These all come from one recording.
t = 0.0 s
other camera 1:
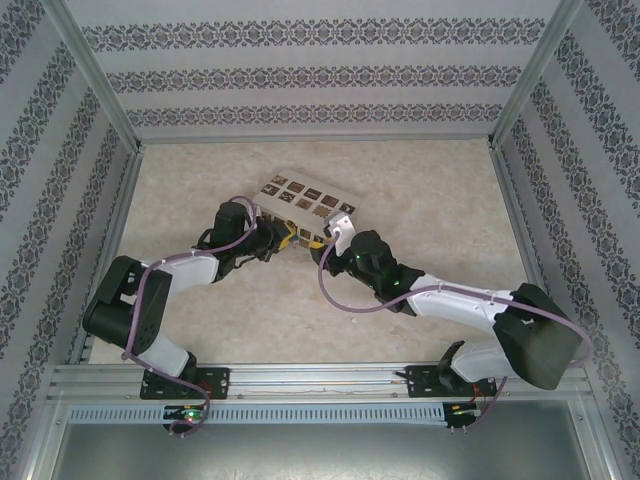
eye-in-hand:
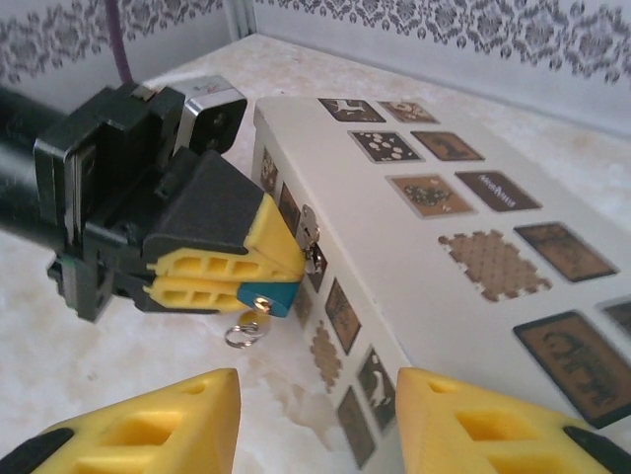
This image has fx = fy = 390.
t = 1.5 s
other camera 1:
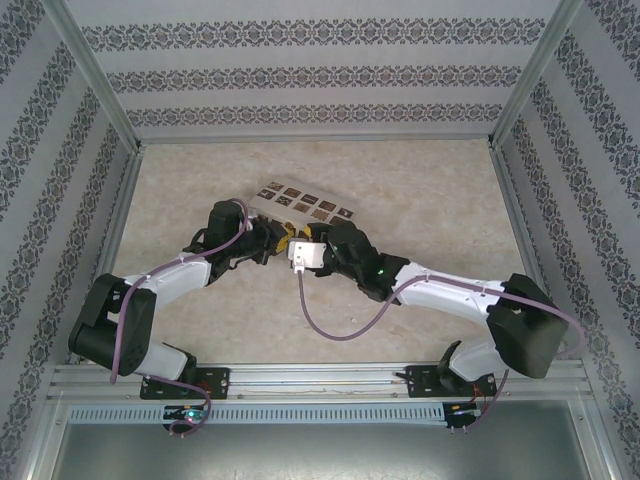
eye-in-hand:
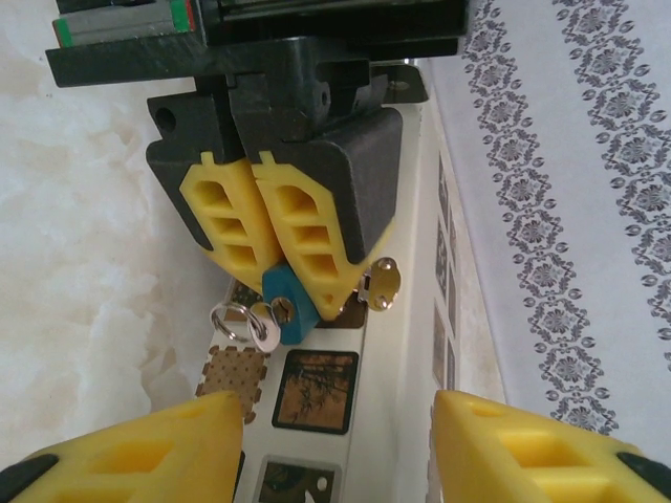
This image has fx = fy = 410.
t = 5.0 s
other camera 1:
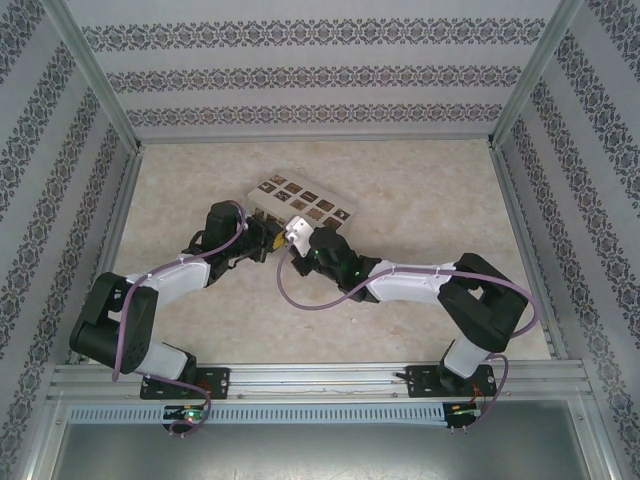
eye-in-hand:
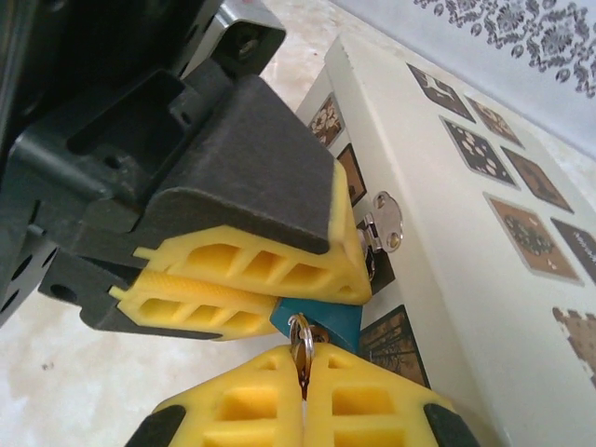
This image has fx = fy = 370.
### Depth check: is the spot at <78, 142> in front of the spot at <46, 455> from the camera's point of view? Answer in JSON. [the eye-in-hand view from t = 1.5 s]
{"answer": false}

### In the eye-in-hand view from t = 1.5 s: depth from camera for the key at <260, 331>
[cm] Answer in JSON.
{"answer_cm": 11.8}

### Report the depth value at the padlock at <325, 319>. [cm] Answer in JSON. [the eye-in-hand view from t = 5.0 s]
{"answer_cm": 9.8}

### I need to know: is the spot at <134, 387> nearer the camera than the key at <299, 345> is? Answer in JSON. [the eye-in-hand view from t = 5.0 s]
{"answer": false}

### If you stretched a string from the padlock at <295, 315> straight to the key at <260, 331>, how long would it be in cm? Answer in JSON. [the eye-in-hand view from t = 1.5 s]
{"answer_cm": 1.3}

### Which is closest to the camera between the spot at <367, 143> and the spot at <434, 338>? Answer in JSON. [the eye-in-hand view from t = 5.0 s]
{"answer": "spot at <434, 338>"}

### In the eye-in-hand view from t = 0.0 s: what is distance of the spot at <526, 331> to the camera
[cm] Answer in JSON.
{"answer_cm": 14.2}

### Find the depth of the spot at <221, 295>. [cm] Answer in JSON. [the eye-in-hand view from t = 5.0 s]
{"answer_cm": 9.2}

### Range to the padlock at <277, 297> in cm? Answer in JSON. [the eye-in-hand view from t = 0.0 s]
{"answer_cm": 17.2}

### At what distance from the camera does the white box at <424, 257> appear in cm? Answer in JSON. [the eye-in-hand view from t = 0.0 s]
{"answer_cm": 16.4}

